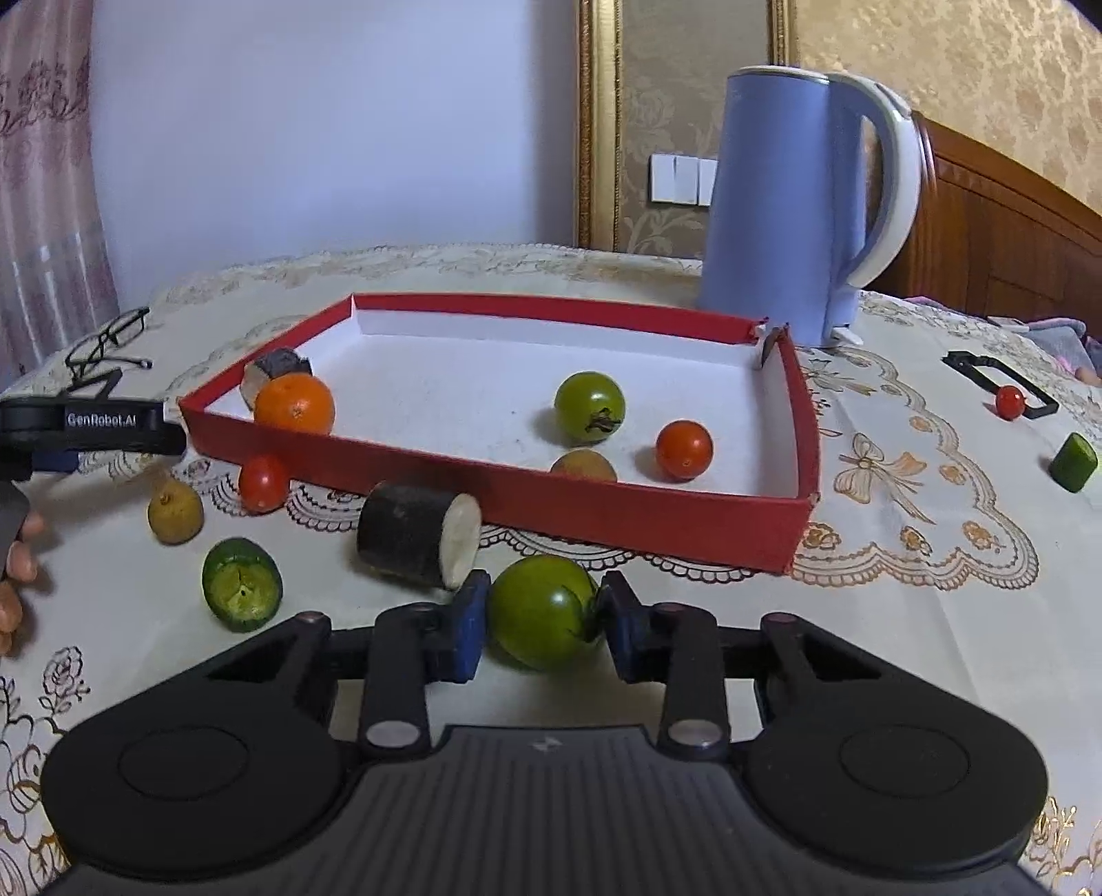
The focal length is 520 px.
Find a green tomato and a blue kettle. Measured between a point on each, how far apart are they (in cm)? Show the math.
Green tomato: at (591, 409), depth: about 23.8 cm
Blue kettle: at (790, 256), depth: about 34.5 cm
Offset across the image: about 21.5 cm
Depth offset = 34.5 - 23.8 = 10.7 cm
Distance = sqrt(offset across the image^2 + depth offset^2) = sqrt(21.5^2 + 10.7^2) = 24.0 cm
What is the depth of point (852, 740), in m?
0.049
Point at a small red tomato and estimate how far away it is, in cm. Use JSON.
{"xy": [266, 480], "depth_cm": 20.6}
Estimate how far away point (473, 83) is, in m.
0.792
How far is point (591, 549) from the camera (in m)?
0.194
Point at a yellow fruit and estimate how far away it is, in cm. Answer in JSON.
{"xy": [173, 511], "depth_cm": 18.1}
